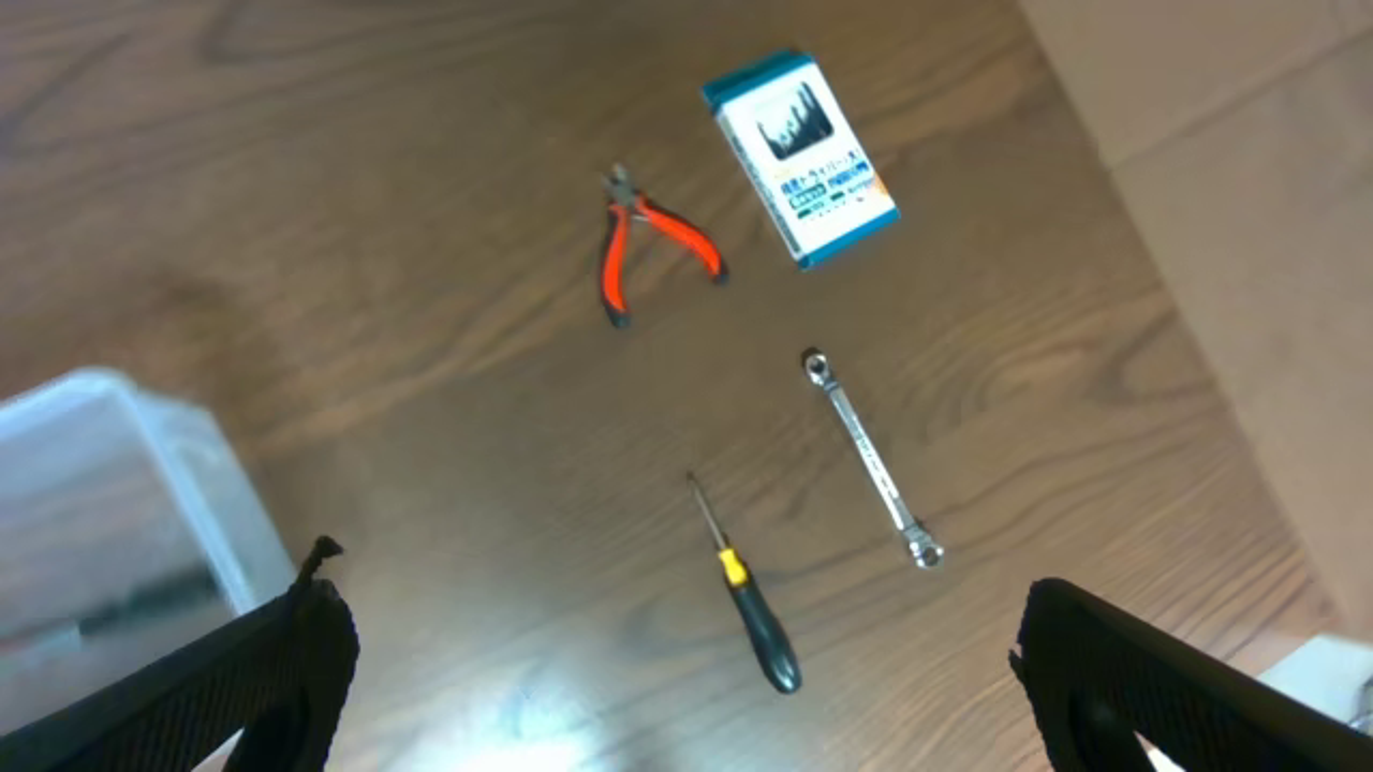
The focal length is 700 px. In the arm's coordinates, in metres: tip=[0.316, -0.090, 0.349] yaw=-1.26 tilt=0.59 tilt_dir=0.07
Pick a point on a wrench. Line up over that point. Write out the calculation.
Wrench: pixel (927, 554)
Spot straight below the gripper: (595, 518)
Offset right in the picture ≈ 0.225 m
Offset up in the picture ≈ -0.024 m
Picture right, in the arm's axes = (cos(yaw), sin(yaw)) = (cos(-1.26), sin(-1.26)) = (0.306, -0.952)
Picture up, in the arm's axes = (-sin(yaw), cos(yaw)) = (0.952, 0.306)
Move = offset right × picture right + offset up × picture up = 0.225 × (0.306, -0.952) + (-0.024) × (0.952, 0.306) = (0.046, -0.222) m
New position = tip + move = (0.316, -0.090) + (0.046, -0.222) = (0.362, -0.312) m
Distance to move = √(0.046² + (-0.222)²) = 0.227 m
Lined up already (within 0.02 m)? 0.227 ≥ 0.02, so no
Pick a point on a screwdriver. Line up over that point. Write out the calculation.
Screwdriver: pixel (769, 642)
Spot straight below the gripper: (595, 518)
Offset right in the picture ≈ 0.111 m
Offset up in the picture ≈ -0.078 m
Picture right, in the arm's axes = (cos(yaw), sin(yaw)) = (cos(-1.26), sin(-1.26)) = (0.306, -0.952)
Picture up, in the arm's axes = (-sin(yaw), cos(yaw)) = (0.952, 0.306)
Move = offset right × picture right + offset up × picture up = 0.111 × (0.306, -0.952) + (-0.078) × (0.952, 0.306) = (-0.040, -0.130) m
New position = tip + move = (0.316, -0.090) + (-0.040, -0.130) = (0.276, -0.220) m
Distance to move = √((-0.040)² + (-0.130)²) = 0.136 m
Lined up already (within 0.02 m)? 0.136 ≥ 0.02, so no
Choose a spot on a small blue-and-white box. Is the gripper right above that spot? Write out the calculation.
Small blue-and-white box: pixel (775, 106)
Spot straight below the gripper: (595, 518)
Offset right in the picture ≈ 0.114 m
Offset up in the picture ≈ 0.277 m
Picture right, in the arm's axes = (cos(yaw), sin(yaw)) = (cos(-1.26), sin(-1.26)) = (0.306, -0.952)
Picture up, in the arm's axes = (-sin(yaw), cos(yaw)) = (0.952, 0.306)
Move = offset right × picture right + offset up × picture up = 0.114 × (0.306, -0.952) + 0.277 × (0.952, 0.306) = (0.299, -0.024) m
New position = tip + move = (0.316, -0.090) + (0.299, -0.024) = (0.615, -0.114) m
Distance to move = √(0.299² + (-0.024)²) = 0.300 m
Lined up (within 0.02 m)? 0.300 ≥ 0.02, so no
